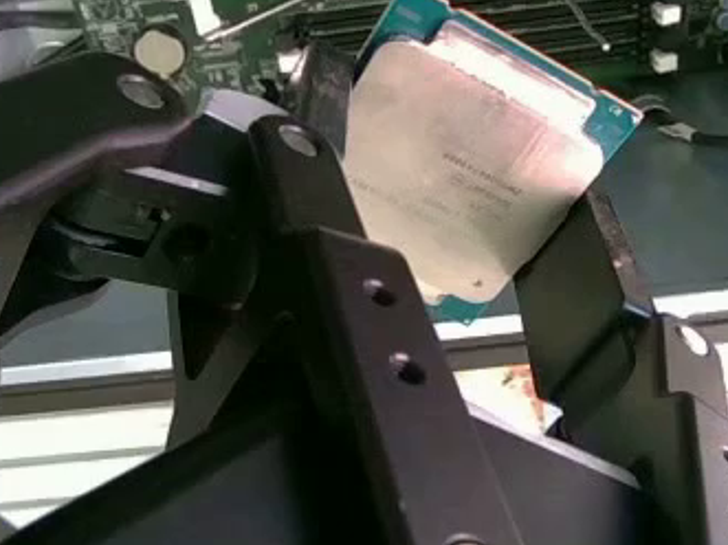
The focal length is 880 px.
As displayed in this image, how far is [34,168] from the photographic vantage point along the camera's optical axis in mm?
86

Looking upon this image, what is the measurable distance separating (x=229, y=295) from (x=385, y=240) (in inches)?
1.52

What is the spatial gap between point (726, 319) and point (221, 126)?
180mm

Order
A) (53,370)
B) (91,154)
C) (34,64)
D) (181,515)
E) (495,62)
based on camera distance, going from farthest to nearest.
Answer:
(34,64)
(53,370)
(495,62)
(91,154)
(181,515)

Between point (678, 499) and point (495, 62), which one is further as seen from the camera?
point (495, 62)

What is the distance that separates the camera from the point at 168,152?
10.5 centimetres

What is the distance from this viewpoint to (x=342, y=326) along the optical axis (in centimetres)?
8.2

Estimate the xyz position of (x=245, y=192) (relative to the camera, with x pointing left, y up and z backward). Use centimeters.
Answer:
(1.5, 1.0, -10.9)

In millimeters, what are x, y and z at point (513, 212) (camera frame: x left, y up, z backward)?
(-24, 10, -142)

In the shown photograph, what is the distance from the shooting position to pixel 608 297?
0.13 meters

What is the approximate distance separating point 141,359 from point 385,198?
139 mm

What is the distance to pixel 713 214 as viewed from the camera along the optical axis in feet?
0.94

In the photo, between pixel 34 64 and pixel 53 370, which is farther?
pixel 34 64

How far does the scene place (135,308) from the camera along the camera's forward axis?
0.29 meters

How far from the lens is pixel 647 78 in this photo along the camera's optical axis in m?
0.36

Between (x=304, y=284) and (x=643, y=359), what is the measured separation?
5.1 centimetres

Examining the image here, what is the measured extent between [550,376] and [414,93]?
0.160 ft

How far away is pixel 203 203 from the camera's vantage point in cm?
10.6

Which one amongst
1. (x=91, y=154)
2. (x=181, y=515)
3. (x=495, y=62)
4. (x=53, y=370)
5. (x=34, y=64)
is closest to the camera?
(x=181, y=515)

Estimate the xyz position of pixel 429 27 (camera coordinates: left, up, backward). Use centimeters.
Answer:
(-1.1, 4.2, -14.6)

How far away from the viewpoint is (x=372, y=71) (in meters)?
0.14

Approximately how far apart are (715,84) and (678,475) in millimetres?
298

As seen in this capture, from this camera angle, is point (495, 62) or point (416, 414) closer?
point (416, 414)
